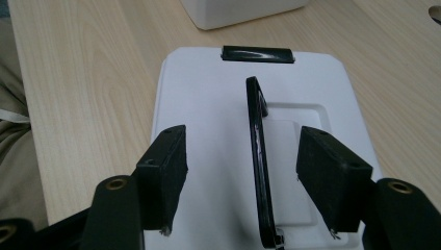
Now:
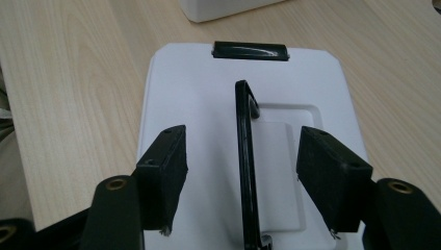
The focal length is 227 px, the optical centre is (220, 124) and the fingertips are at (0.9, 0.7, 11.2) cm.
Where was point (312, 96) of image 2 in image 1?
[318, 96]
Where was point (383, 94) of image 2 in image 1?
[386, 96]
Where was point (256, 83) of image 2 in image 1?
[264, 84]
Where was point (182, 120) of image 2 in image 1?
[192, 120]
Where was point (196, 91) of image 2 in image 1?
[206, 92]
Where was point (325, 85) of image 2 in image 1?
[330, 86]
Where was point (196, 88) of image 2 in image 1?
[206, 89]
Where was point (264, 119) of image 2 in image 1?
[273, 117]
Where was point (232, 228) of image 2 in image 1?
[244, 223]
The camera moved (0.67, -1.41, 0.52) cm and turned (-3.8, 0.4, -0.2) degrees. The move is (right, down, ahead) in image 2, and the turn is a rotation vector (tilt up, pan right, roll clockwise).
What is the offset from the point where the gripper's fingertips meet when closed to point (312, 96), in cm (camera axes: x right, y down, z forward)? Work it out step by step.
Match in image 1: (318, 96)
Lens distortion: small
With the camera's turn undone = (318, 96) rotated by (3.8, -0.4, 0.2) degrees = (317, 81)
Shift in y = 81 - 96 = -15 px
Pixels from centre = 81 - 124 = -43 px
Depth = (focal length * move down - pixels from centre * move ahead) / shift = (227 * (-1.41) - (-43) * 0.52) / (-15) = (-320.07 - (-22.36)) / (-15) = -297.71 / (-15) = 19.8 cm
Right of the camera = (x - centre x) * depth / focal length = (312 - 220) * 19.8 / 227 = 8.0 cm
Down from the camera = (y - centre y) * depth / focal length = (96 - 124) * 19.8 / 227 = -2.4 cm
From the fingertips = (right, down, depth) - fingertips = (8.0, -2.4, 19.8) - (0.9, 0.7, 11.2) = (7.1, -3.1, 8.6) cm
If I closed now, would that point be between the fingertips? no
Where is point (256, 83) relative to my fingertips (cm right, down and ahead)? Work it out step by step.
Match in image 1: (264, 84)
Lens distortion: small
With the camera's turn undone = (264, 84) rotated by (3.8, -0.4, 0.2) degrees = (263, 68)
Shift in y = 68 - 83 = -15 px
Pixels from centre = 68 - 124 = -56 px
Depth = (focal length * move down - pixels from centre * move ahead) / shift = (227 * (-1.41) - (-56) * 0.52) / (-15) = (-320.07 - (-29.12)) / (-15) = -290.95 / (-15) = 19.4 cm
Right of the camera = (x - centre x) * depth / focal length = (256 - 220) * 19.4 / 227 = 3.1 cm
Down from the camera = (y - centre y) * depth / focal length = (83 - 124) * 19.4 / 227 = -3.5 cm
From the fingertips = (right, down, depth) - fingertips = (3.1, -3.5, 19.4) - (0.9, 0.7, 11.2) = (2.2, -4.2, 8.2) cm
If I closed now, would that point be between the fingertips? no
